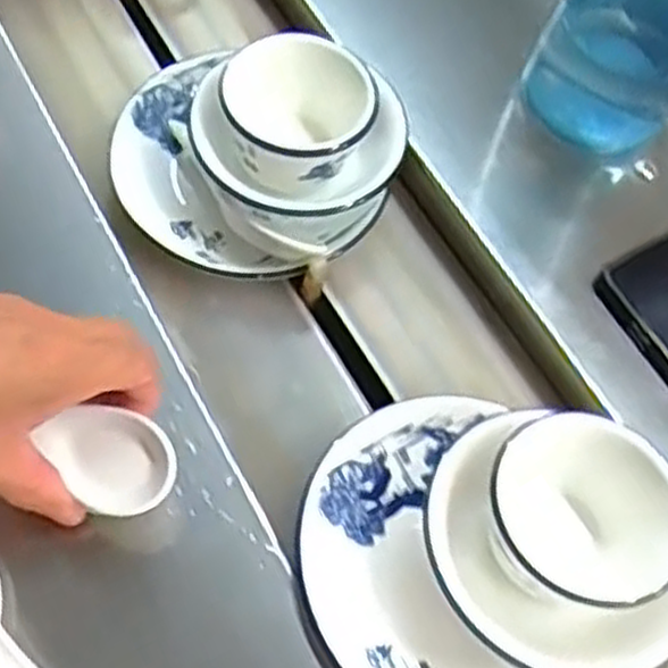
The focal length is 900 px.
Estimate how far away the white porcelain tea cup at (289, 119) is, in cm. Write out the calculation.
Edge pixels: (220, 102), (377, 102)
Real size ≈ 8.4 cm
Size in pixels = 377 − 220 = 157 px
Distance = focal length × real size / size in pixels = 900 × 8.4 / 157 = 48.2 cm
